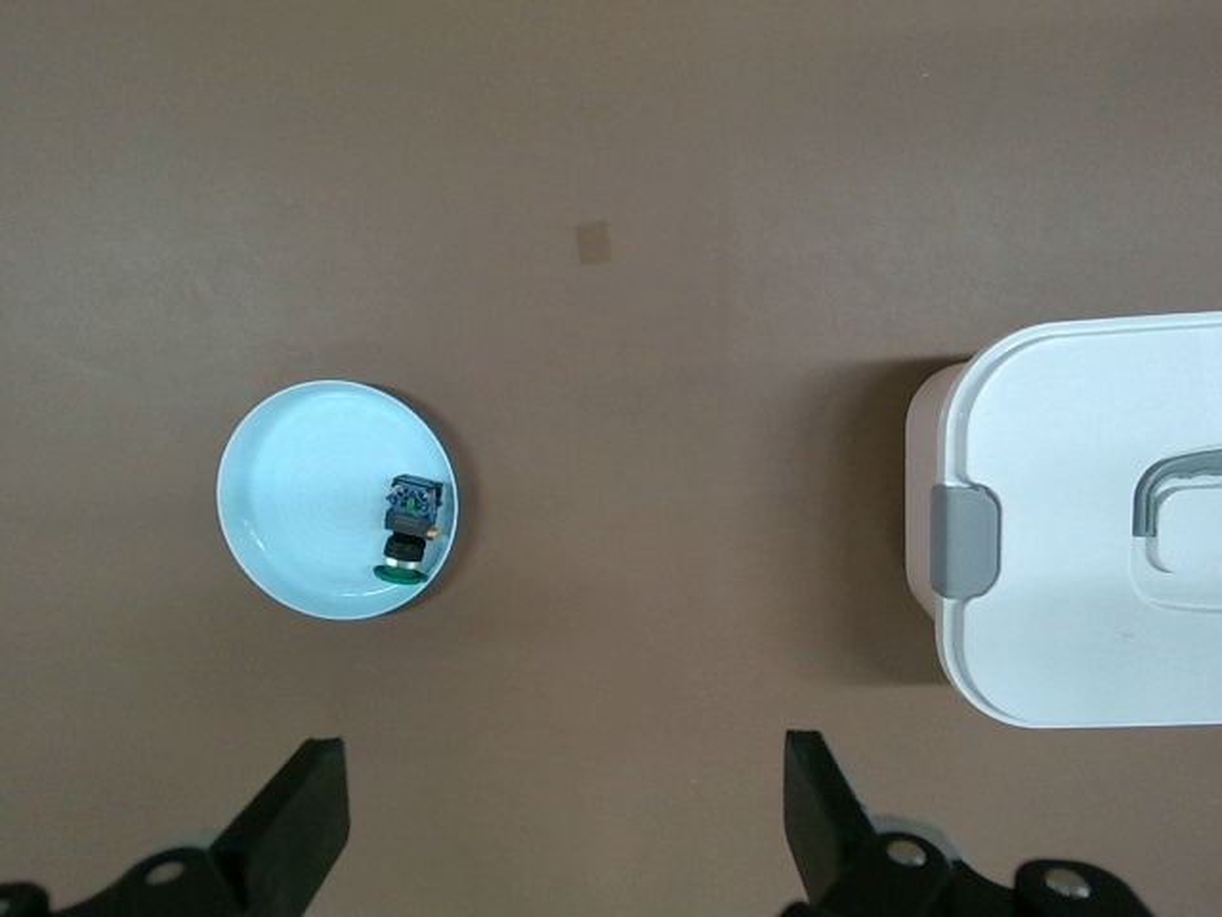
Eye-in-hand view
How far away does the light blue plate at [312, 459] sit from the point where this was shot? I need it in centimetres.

57.4

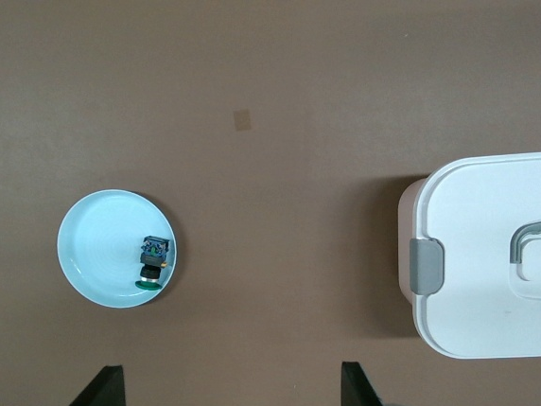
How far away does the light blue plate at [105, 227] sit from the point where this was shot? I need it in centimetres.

57.5

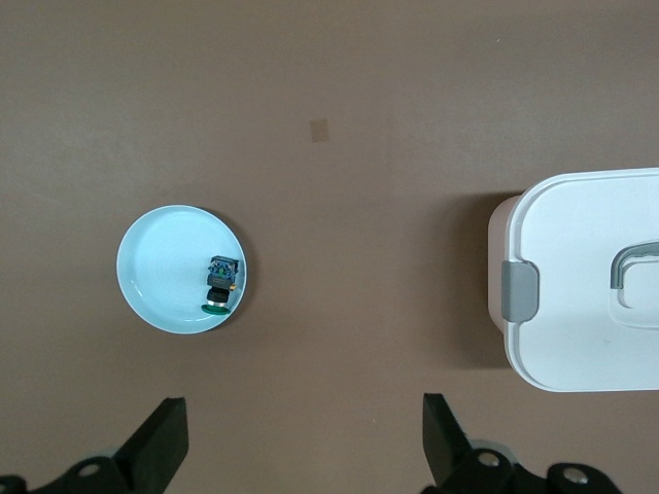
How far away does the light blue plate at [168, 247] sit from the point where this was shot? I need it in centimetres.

57.4

